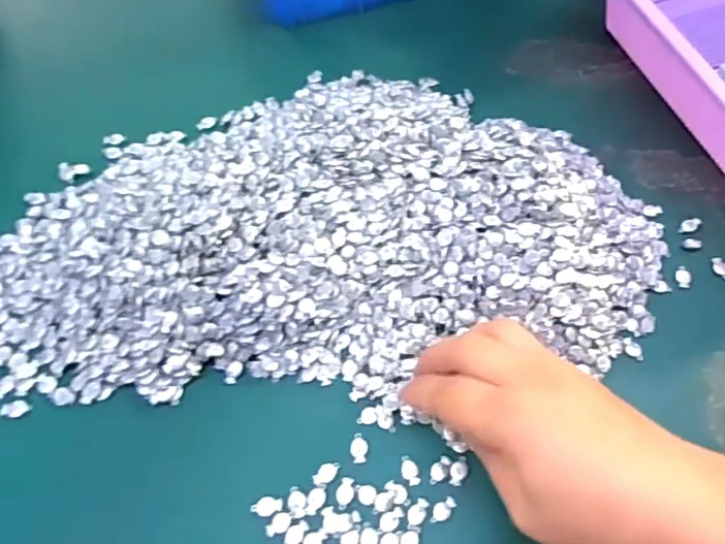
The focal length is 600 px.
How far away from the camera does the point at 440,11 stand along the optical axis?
466 millimetres

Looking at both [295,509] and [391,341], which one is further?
[391,341]

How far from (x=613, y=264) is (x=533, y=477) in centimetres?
15.0

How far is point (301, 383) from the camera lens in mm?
335

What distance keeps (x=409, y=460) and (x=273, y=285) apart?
11.6 cm

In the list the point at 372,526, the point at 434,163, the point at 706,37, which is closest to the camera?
the point at 372,526

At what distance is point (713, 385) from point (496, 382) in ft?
0.486

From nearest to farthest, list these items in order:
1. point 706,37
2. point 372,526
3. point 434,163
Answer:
1. point 372,526
2. point 434,163
3. point 706,37

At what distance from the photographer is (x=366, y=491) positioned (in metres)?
0.307

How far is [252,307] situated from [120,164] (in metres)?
0.148

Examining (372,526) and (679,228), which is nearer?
(372,526)

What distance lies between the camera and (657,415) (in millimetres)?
314

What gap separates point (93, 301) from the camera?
34.6 cm

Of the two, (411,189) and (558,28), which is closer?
(411,189)

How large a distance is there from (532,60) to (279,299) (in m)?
0.268

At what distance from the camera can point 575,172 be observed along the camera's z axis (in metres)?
0.353

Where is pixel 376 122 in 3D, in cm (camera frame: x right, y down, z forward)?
(1.0, -9.6, 37.9)

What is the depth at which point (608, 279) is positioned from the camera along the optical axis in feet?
1.071

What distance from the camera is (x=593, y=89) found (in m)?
0.415

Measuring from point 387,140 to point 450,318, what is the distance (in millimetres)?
120

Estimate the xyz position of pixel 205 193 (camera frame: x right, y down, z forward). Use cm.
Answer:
(-9.0, -4.6, 35.8)

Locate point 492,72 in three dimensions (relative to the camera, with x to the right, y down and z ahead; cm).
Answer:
(9.8, -15.0, 43.3)

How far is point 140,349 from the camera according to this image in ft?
1.105
